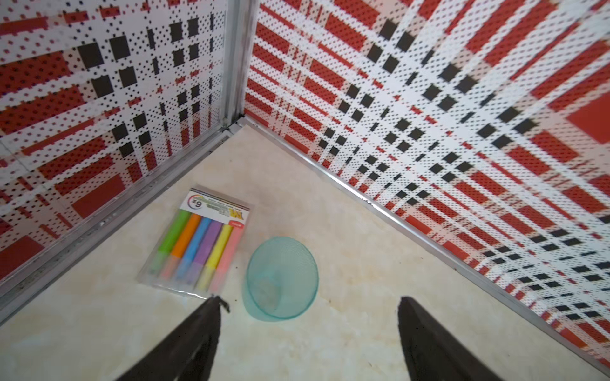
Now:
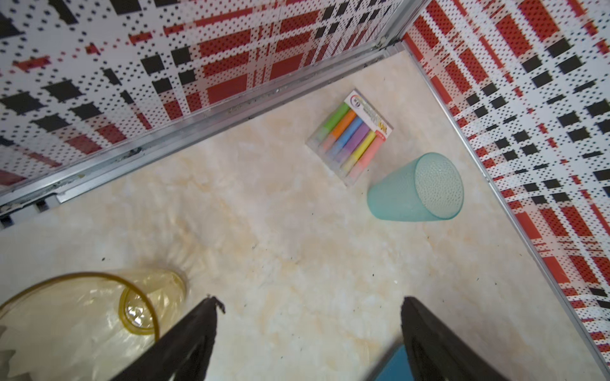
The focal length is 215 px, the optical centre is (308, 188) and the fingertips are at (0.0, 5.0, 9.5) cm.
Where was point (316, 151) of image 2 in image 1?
[156, 286]
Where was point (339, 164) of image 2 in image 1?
[191, 285]
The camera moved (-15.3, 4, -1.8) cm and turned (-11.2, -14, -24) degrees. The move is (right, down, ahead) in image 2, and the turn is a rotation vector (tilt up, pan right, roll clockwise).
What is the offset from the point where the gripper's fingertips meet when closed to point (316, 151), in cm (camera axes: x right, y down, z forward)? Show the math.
Match in image 1: (156, 286)
Lens distortion: small
Corrected for the turn = (156, 286) rotated by (11.2, 14, 24) degrees = (214, 183)
Disparity in x = 214 - 316 = -102 px
Pixels from centre = 214 - 308 = -94 px
Depth = (focal length * move right - pixels from centre * move ahead) / disparity = (215 * (-15.3) - (-94) * (-1.8)) / (-102) = (-3289.5 - 169.2) / (-102) = -3458.7 / (-102) = 33.9 cm
Right of the camera: about 1.3 cm
Down from the camera: about -5.4 cm
From the fingertips = (right, down, depth) - fingertips = (1.3, -5.4, 33.9) - (0.0, 5.0, 9.5) = (1.3, -10.4, 24.4) cm
Between the fingers? no
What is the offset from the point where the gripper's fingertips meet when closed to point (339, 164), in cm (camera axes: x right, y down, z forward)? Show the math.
Match in image 1: (191, 285)
Lens distortion: small
Corrected for the turn = (191, 285) rotated by (11.2, 14, 24) degrees = (238, 195)
Disparity in x = 238 - 339 = -101 px
Pixels from centre = 238 - 308 = -70 px
Depth = (focal length * move right - pixels from centre * move ahead) / disparity = (215 * (-15.3) - (-70) * (-1.8)) / (-101) = (-3289.5 - 126) / (-101) = -3415.5 / (-101) = 33.8 cm
Right of the camera: about 5.0 cm
Down from the camera: about -3.5 cm
From the fingertips = (right, down, depth) - fingertips = (5.0, -3.5, 33.8) - (0.0, 5.0, 9.5) = (5.0, -8.5, 24.3) cm
Between the fingers? no
